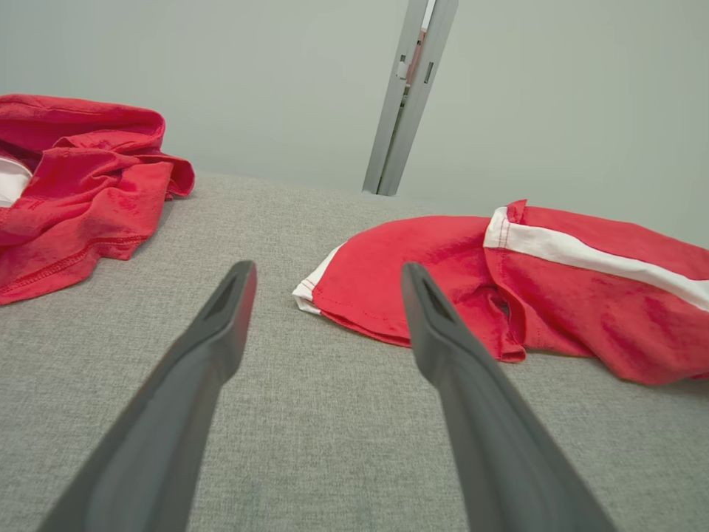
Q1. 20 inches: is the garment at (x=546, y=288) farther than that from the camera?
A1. No.

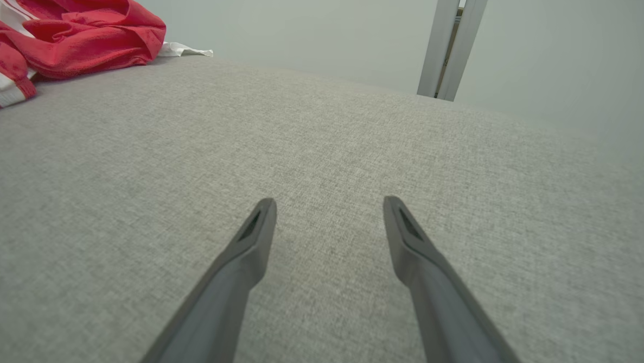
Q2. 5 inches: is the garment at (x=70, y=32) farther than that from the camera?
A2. Yes.

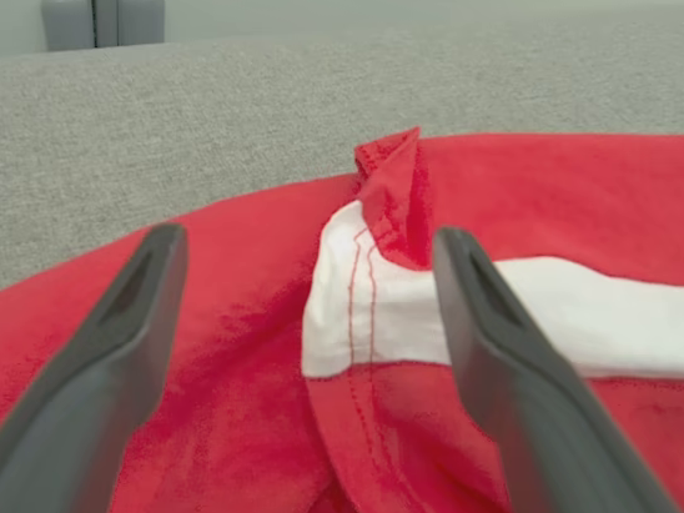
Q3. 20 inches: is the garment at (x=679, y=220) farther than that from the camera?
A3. No.

